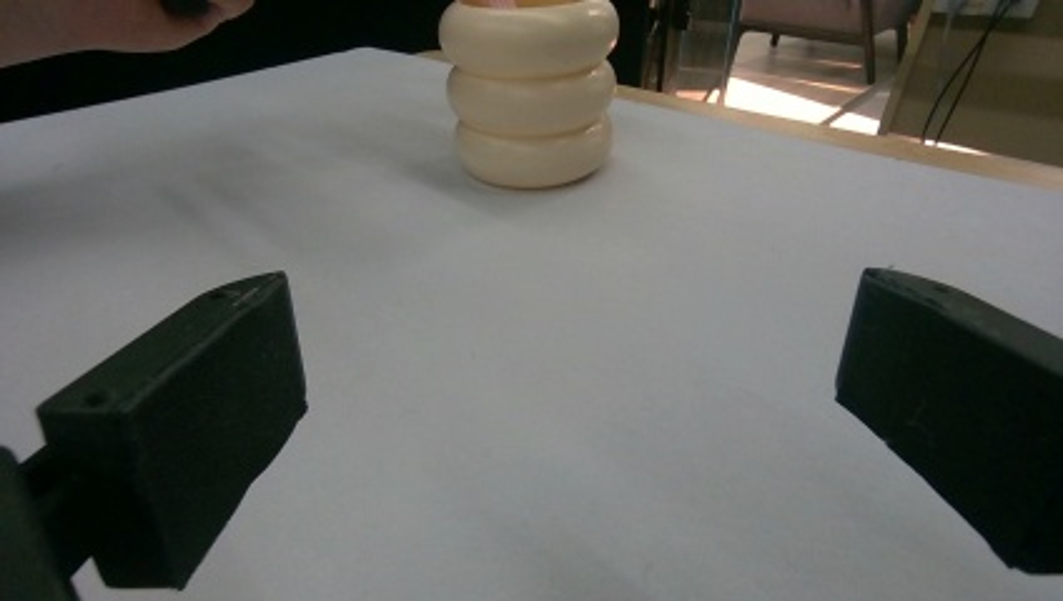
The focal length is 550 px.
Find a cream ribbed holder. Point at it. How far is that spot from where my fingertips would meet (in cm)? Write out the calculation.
Where the fingertips would meet: at (573, 332), depth ≈ 11.2 cm
Cream ribbed holder: at (532, 96), depth ≈ 29.6 cm
Forward = object depth − fingertip depth = 29.6 − 11.2 = 18.4 cm
Right of the fingertips ≈ -0.8 cm
Down from the fingertips ≈ -11.7 cm
Straight-line distance = √(forward² + right² + down²) = √(18.4² + (-0.8)² + (-11.7)²) = 21.8 cm
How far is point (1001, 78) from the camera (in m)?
1.15
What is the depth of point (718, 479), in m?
0.17
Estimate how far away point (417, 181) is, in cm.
35.2
